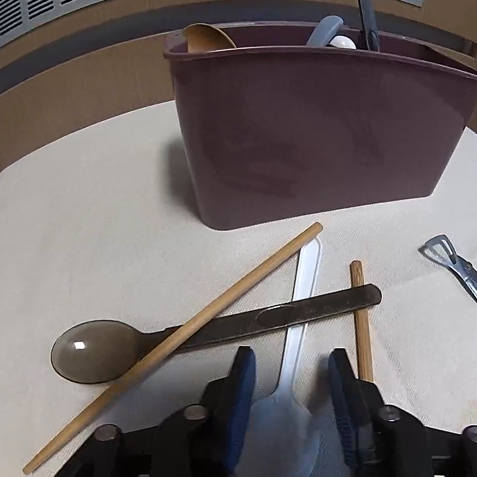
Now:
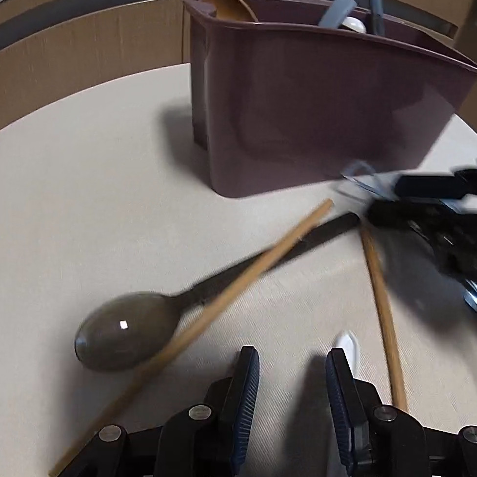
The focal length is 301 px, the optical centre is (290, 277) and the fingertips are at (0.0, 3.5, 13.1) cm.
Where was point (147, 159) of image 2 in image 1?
[145, 190]
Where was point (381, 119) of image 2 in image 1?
[379, 140]
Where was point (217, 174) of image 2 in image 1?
[203, 206]
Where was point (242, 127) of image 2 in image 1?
[221, 157]
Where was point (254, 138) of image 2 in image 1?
[236, 168]
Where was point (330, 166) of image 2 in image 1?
[325, 194]
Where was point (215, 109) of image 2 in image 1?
[191, 140]
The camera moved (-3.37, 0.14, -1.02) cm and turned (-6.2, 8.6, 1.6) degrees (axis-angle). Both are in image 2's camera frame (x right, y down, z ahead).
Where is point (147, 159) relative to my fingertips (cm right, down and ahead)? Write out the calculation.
In image 1: (145, 190)
Lens distortion: large, but it mostly cancels out here
Without the rotation = (145, 190) rotated by (6.2, -8.6, -1.6) degrees = (74, 149)
Parallax in x = 74 - 147 = -73 px
Pixels from centre = 74 - 290 = -216 px
Depth = (focal length × move right - pixels from centre × move ahead) / parallax = (301 × (-3.37) - (-216) × (-1.02)) / (-73) = (-1014.37 - 220.32) / (-73) = -1234.69 / (-73) = 16.9 cm
Right of the camera ≈ -9.3 cm
Down from the camera ≈ -7.6 cm
Offset = (right, down, depth) - fingertips = (-9.3, -7.6, 16.9) - (0.0, 3.5, 13.1) = (-9.3, -11.1, 3.8) cm
Between the fingers? no
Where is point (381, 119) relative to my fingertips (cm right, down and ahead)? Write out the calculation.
In image 1: (379, 140)
Lens distortion: too large to triangulate
Depth by eye ≈ 15.6 cm
Right of the camera ≈ 5.4 cm
Down from the camera ≈ -9.4 cm
Offset = (right, down, depth) - fingertips = (5.4, -9.4, 15.6) - (0.0, 3.5, 13.1) = (5.4, -12.9, 2.5) cm
Between the fingers? no
